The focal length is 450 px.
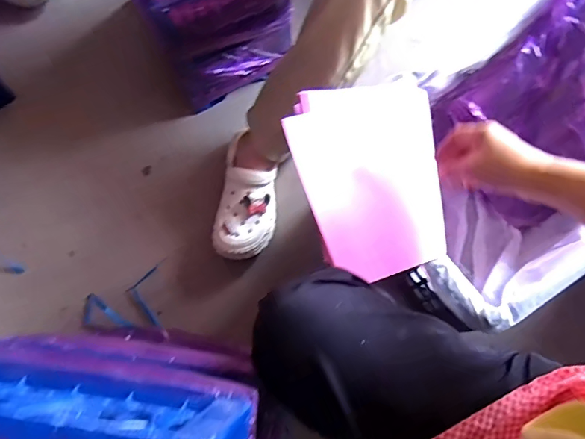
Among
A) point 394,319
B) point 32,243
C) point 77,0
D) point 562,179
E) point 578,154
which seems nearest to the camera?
point 562,179

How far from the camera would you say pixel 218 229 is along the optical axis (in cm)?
80.7

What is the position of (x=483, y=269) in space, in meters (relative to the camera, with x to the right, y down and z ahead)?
(0.342, 0.089, 0.789)

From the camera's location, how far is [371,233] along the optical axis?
0.57m

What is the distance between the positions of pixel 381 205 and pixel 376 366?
0.24 metres

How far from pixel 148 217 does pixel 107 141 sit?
0.20m

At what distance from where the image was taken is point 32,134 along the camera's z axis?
3.139 ft

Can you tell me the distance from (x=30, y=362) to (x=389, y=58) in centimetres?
86.7

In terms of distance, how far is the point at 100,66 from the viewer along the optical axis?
3.365 ft

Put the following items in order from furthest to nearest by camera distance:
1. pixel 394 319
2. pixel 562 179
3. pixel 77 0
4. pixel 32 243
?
pixel 77 0 > pixel 32 243 > pixel 394 319 > pixel 562 179

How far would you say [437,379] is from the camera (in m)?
0.41

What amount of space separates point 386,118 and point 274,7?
0.31m

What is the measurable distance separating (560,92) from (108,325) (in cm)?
88.0

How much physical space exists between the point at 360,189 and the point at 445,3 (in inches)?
26.41

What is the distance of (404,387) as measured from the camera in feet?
1.32

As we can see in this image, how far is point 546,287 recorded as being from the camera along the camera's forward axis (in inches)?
21.37

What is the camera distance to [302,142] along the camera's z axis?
57.5 cm

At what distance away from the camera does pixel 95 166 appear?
94.8 cm

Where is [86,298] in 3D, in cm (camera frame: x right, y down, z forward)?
(-38.0, 14.6, 84.7)

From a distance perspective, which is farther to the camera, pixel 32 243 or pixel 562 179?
pixel 32 243

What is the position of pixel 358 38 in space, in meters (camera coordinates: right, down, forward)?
(0.092, -0.251, 0.620)

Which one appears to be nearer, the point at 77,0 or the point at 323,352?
the point at 323,352

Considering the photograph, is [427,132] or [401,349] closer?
[401,349]
